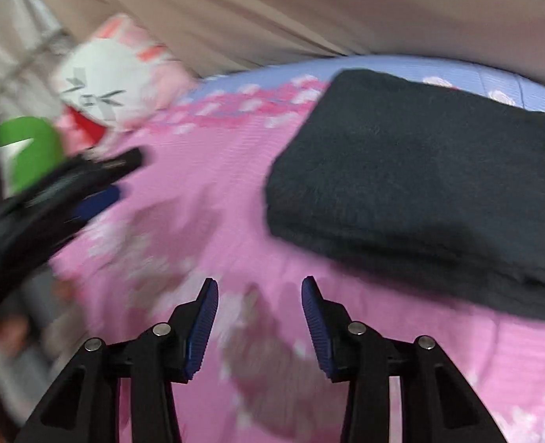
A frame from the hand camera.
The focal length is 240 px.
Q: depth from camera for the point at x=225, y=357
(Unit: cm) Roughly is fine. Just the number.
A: 13
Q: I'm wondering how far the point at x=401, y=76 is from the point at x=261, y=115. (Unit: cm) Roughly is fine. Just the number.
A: 19
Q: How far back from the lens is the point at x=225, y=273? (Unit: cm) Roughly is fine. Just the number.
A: 17
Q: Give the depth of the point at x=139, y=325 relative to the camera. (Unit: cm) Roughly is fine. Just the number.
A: 17
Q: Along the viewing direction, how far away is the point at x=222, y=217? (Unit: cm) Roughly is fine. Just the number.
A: 20
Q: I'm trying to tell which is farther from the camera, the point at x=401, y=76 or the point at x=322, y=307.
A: point at x=401, y=76
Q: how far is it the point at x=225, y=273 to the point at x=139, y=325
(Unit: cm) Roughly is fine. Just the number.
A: 9
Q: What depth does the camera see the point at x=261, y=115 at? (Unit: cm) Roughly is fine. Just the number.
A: 28
